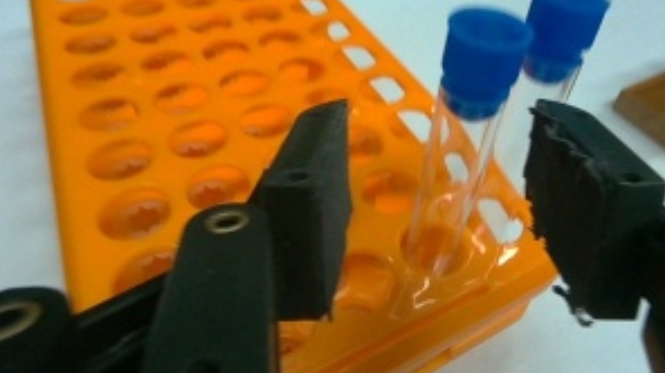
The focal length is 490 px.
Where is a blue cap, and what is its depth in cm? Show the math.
Location: (488, 37)
Edge pixels: (477, 117), (492, 11)
Size in the image = sqrt((492 - 477)**2 + (117 - 11)**2) = 107 px
Real size ~ 2.2 cm
Distance from the camera = focal length * real size / size in the image = 490 * 2.2 / 107 = 10.1 cm
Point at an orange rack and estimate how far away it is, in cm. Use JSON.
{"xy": [198, 39], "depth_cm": 19.6}
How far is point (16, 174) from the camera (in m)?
0.194
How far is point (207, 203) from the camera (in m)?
0.141
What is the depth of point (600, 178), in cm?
7.4
